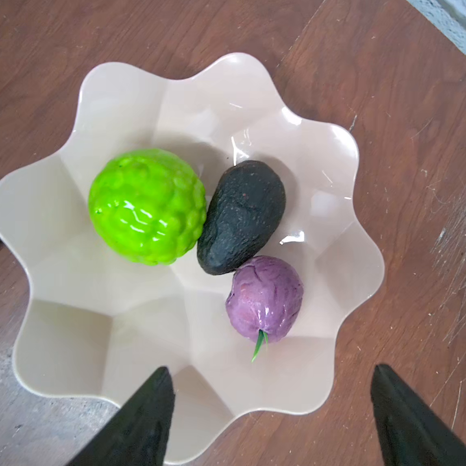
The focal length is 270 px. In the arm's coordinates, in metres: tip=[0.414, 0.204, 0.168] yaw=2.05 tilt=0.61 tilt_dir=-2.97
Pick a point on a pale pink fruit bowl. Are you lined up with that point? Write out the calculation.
Pale pink fruit bowl: pixel (118, 318)
Going straight down, the gripper lands at: (241, 319)
Error right in the image ≈ -0.087 m
Error up in the image ≈ -0.002 m
Image right, in the arm's axes = (cos(yaw), sin(yaw)) = (cos(2.05), sin(2.05)) = (-0.461, 0.887)
Image up, in the arm's axes = (-sin(yaw), cos(yaw)) = (-0.887, -0.461)
Move = error right × image right + error up × image up = -0.087 × (-0.461, 0.887) + (-0.002) × (-0.887, -0.461) = (0.042, -0.076) m
Goal = tip + move = (0.414, 0.204) + (0.042, -0.076) = (0.456, 0.128) m
Length of the move = √(0.042² + (-0.076)²) = 0.087 m
Lined up (within 0.02 m)? 0.087 ≥ 0.02, so no
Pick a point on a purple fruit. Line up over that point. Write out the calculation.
Purple fruit: pixel (265, 297)
Going straight down, the gripper lands at: (241, 319)
Error right in the image ≈ 0.015 m
Error up in the image ≈ 0.015 m
Image right, in the arm's axes = (cos(yaw), sin(yaw)) = (cos(2.05), sin(2.05)) = (-0.461, 0.887)
Image up, in the arm's axes = (-sin(yaw), cos(yaw)) = (-0.887, -0.461)
Move = error right × image right + error up × image up = 0.015 × (-0.461, 0.887) + 0.015 × (-0.887, -0.461) = (-0.020, 0.006) m
Goal = tip + move = (0.414, 0.204) + (-0.020, 0.006) = (0.394, 0.210) m
Length of the move = √((-0.020)² + 0.006²) = 0.021 m
Lined up to begin with (within 0.02 m)? 0.021 ≥ 0.02, so no
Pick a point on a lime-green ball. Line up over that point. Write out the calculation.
Lime-green ball: pixel (146, 199)
Going straight down, the gripper lands at: (241, 319)
Error right in the image ≈ -0.059 m
Error up in the image ≈ 0.072 m
Image right, in the arm's axes = (cos(yaw), sin(yaw)) = (cos(2.05), sin(2.05)) = (-0.461, 0.887)
Image up, in the arm's axes = (-sin(yaw), cos(yaw)) = (-0.887, -0.461)
Move = error right × image right + error up × image up = -0.059 × (-0.461, 0.887) + 0.072 × (-0.887, -0.461) = (-0.037, -0.086) m
Goal = tip + move = (0.414, 0.204) + (-0.037, -0.086) = (0.377, 0.118) m
Length of the move = √((-0.037)² + (-0.086)²) = 0.094 m
Lined up to begin with (within 0.02 m)? 0.094 ≥ 0.02, so no
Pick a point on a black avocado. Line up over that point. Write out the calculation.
Black avocado: pixel (246, 209)
Going straight down, the gripper lands at: (241, 319)
Error right in the image ≈ 0.003 m
Error up in the image ≈ 0.072 m
Image right, in the arm's axes = (cos(yaw), sin(yaw)) = (cos(2.05), sin(2.05)) = (-0.461, 0.887)
Image up, in the arm's axes = (-sin(yaw), cos(yaw)) = (-0.887, -0.461)
Move = error right × image right + error up × image up = 0.003 × (-0.461, 0.887) + 0.072 × (-0.887, -0.461) = (-0.065, -0.031) m
Goal = tip + move = (0.414, 0.204) + (-0.065, -0.031) = (0.349, 0.173) m
Length of the move = √((-0.065)² + (-0.031)²) = 0.072 m
Lined up to begin with (within 0.02 m)? 0.072 ≥ 0.02, so no
